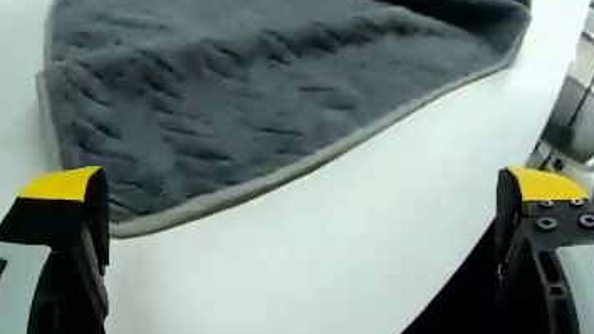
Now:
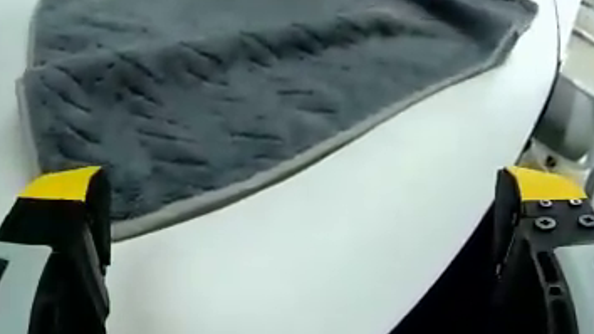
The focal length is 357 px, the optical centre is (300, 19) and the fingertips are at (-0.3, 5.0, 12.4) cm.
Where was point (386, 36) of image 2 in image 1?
[402, 35]
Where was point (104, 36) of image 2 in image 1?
[122, 32]
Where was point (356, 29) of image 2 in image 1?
[373, 28]
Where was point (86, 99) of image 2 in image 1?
[107, 95]
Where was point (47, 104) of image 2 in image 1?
[70, 99]
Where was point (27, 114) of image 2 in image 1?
[48, 109]
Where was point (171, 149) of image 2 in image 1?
[194, 145]
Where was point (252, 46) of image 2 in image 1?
[272, 44]
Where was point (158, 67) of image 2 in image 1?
[180, 64]
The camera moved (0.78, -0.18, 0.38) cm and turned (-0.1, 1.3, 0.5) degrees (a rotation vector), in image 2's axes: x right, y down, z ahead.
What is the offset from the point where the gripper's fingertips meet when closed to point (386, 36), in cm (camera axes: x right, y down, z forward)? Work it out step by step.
Same point in image 1: (402, 35)
Lens distortion: small
With the camera's turn undone = (402, 35) rotated by (0.1, -1.3, -0.5) degrees = (393, 33)
Parallax in x = 393 - 386 = 7 px, too small to triangulate
Depth ≈ 34.7 cm
Right of the camera ≈ 8.6 cm
Down from the camera ≈ 1.6 cm
Offset = (right, down, depth) - fingertips = (8.6, 1.6, 34.7) - (-0.3, 5.0, 12.4) = (8.9, -3.4, 22.3) cm
Between the fingers? no
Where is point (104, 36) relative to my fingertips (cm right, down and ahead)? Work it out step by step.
Same point in image 1: (122, 32)
Lens distortion: too large to triangulate
Depth ≈ 25.3 cm
Right of the camera ≈ -15.6 cm
Down from the camera ≈ 1.3 cm
Offset = (right, down, depth) - fingertips = (-15.6, 1.3, 25.3) - (-0.3, 5.0, 12.4) = (-15.3, -3.7, 12.9) cm
Between the fingers? no
